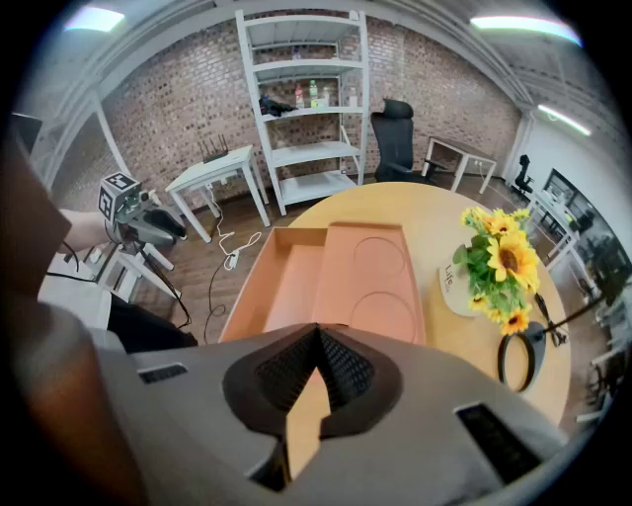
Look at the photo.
Is the surface at (214, 143) nearer to the point the photo was taken from than the surface at (230, 183)? Answer yes or no.

Yes

Can you tell how far the surface at (284, 208) is from the camera in m? Just the number.

1.63

Tell me the distance from the viewpoint to the surface at (212, 320). Measure in m. Just the number.

1.00

